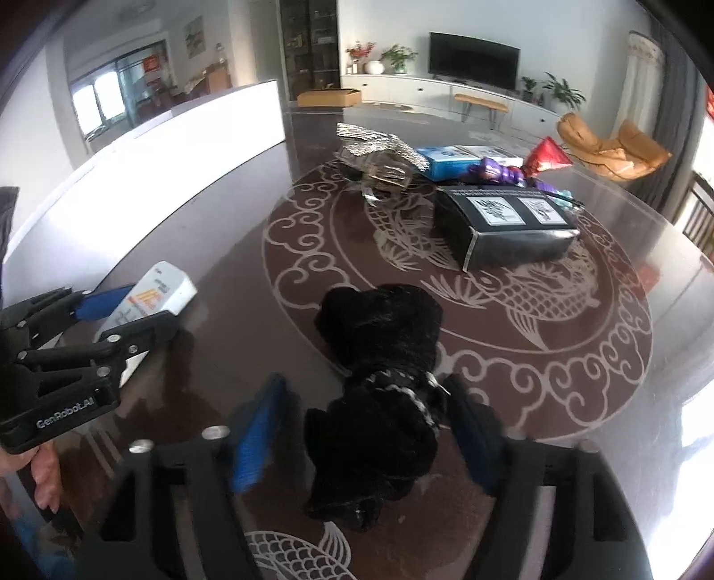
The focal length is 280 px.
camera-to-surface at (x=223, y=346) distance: 0.13 m
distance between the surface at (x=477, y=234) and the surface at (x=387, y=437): 0.12 m
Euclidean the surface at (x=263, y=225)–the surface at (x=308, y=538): 0.21 m
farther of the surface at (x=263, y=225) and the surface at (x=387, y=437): the surface at (x=263, y=225)
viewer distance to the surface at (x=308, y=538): 0.08 m
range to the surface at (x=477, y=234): 0.14 m
